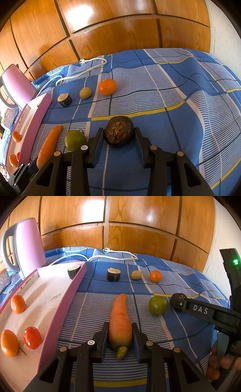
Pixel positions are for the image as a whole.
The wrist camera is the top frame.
What's the grasp width for the dark brown round fruit near column 119, row 133?
36 millimetres
